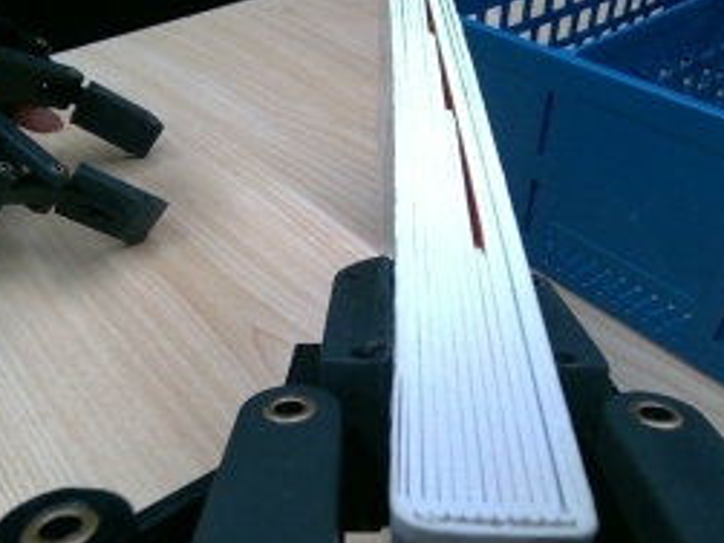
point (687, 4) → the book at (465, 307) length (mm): 230
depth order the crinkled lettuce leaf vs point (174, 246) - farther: not in view
